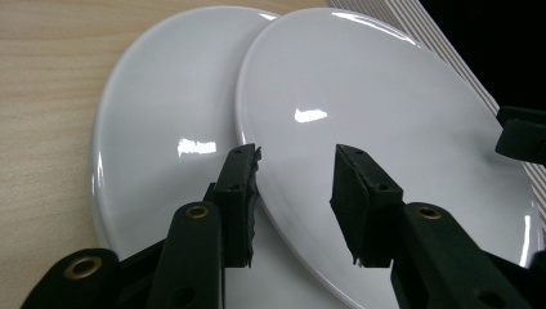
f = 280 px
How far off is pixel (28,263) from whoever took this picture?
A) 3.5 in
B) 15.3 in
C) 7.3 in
A
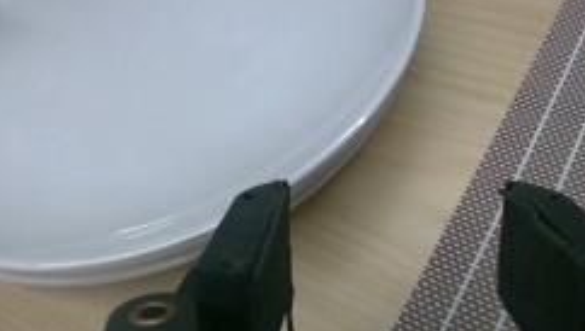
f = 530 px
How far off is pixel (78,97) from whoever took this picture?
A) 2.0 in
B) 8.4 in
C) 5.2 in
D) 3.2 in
B
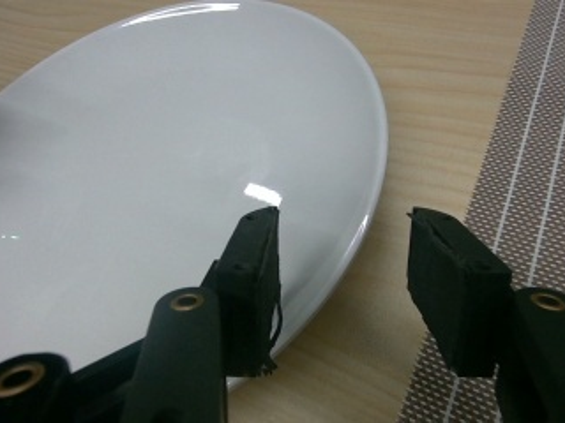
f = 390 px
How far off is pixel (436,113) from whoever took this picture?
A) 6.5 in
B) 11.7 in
A
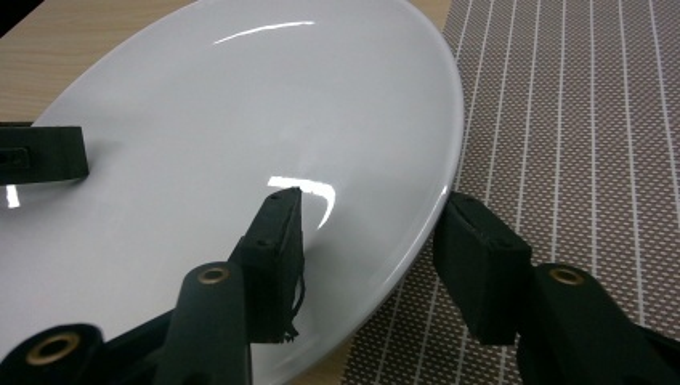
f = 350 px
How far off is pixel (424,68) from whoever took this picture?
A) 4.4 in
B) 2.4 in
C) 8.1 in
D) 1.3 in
A
